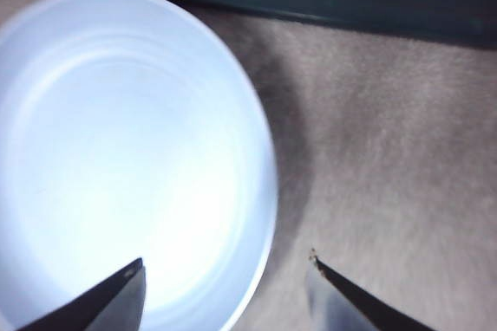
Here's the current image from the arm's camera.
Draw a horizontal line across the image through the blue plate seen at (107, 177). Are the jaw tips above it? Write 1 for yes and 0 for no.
0
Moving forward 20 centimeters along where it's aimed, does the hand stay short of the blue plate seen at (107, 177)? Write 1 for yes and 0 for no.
0
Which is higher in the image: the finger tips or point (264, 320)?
the finger tips
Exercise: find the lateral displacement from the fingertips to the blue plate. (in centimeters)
left 6.9 centimeters
